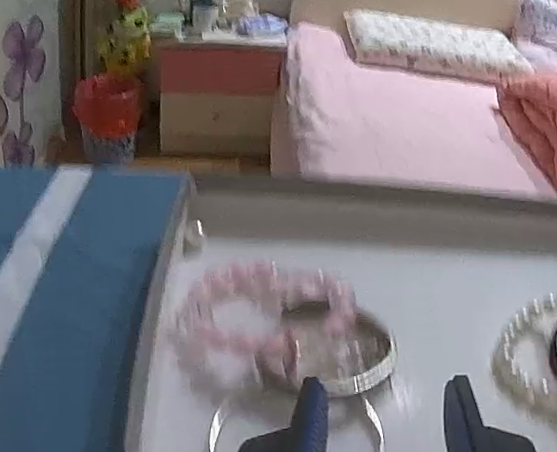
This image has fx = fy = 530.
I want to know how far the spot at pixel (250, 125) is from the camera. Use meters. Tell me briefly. The depth is 1.98 meters.
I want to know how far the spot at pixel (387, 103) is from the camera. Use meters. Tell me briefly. The depth is 1.43 meters.
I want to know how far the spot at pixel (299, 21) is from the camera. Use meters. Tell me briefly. The depth is 2.04 meters.
